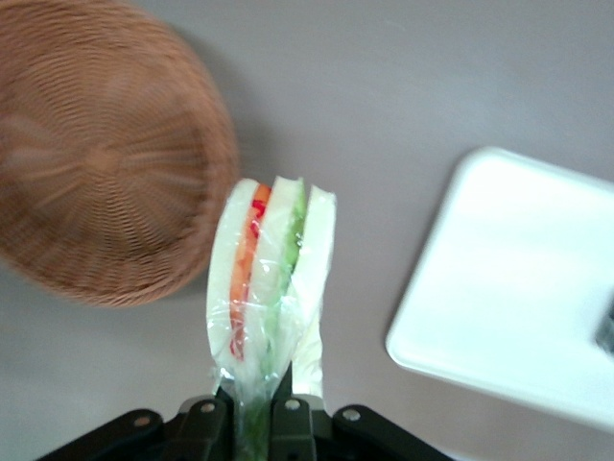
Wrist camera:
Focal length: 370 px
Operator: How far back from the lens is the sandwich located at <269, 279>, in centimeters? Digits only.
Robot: 14.8
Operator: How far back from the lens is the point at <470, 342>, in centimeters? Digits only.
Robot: 43.6
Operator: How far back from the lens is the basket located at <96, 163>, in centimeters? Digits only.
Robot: 38.4
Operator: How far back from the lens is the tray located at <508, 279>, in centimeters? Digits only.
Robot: 40.8
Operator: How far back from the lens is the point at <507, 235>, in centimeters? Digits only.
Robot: 39.3
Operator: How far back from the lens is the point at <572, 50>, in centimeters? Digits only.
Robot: 33.6
